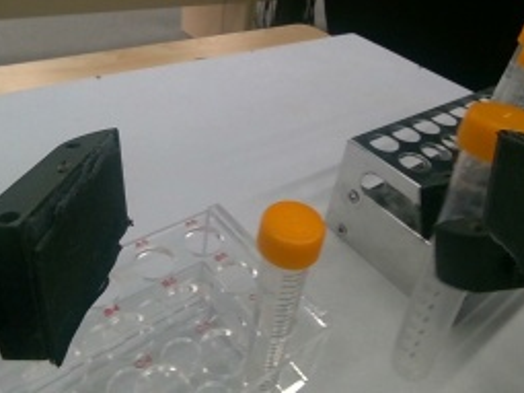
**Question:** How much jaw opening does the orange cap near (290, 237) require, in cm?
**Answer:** About 2.0 cm.

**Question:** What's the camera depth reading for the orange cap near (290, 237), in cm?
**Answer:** About 13.6 cm.

